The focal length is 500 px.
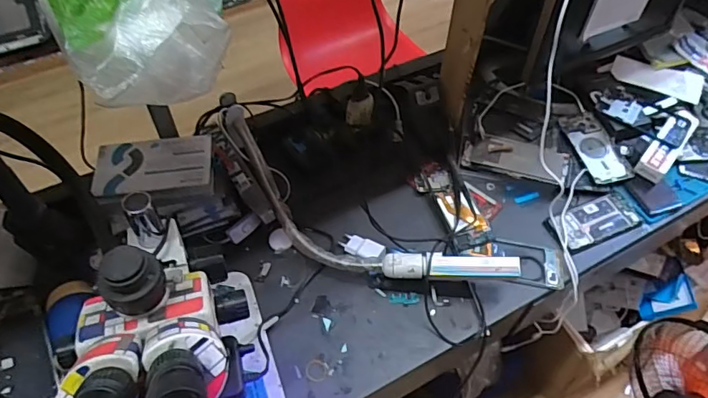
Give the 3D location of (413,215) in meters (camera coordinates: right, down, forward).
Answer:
(0.100, 0.029, 0.854)

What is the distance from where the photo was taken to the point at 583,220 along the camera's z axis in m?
0.85

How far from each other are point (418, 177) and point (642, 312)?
796 mm

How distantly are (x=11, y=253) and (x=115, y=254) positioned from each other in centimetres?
45.3

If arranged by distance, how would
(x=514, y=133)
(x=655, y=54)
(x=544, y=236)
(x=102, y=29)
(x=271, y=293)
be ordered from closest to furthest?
(x=102, y=29) < (x=271, y=293) < (x=544, y=236) < (x=514, y=133) < (x=655, y=54)

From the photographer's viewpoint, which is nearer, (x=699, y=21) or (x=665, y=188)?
(x=665, y=188)

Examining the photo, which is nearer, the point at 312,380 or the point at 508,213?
the point at 312,380

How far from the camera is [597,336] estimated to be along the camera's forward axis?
1.31m

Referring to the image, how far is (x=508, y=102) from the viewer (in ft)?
3.21

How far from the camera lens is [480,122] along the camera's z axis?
0.94 metres

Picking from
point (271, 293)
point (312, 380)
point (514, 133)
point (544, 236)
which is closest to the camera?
point (312, 380)

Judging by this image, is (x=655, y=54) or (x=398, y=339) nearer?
(x=398, y=339)

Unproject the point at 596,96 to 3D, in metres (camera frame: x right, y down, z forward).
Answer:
(0.462, -0.195, 0.959)

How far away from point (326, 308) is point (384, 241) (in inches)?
5.66

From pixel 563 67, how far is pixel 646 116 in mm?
199

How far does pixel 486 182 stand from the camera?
0.90 m

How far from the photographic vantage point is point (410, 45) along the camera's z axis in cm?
169.7

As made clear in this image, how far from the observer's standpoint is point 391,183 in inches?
35.38

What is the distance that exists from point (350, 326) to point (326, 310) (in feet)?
0.14

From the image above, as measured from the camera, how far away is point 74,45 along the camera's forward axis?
355mm

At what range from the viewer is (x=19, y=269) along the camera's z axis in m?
0.75

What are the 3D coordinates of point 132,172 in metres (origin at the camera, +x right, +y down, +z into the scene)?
(-0.316, -0.037, 0.718)

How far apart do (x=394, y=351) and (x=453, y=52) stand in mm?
514
